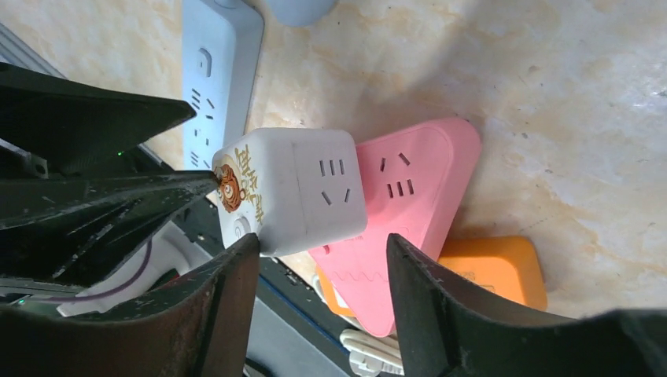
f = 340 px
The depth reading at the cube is 14.6 cm.
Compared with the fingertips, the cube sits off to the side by 1.4 cm to the left.
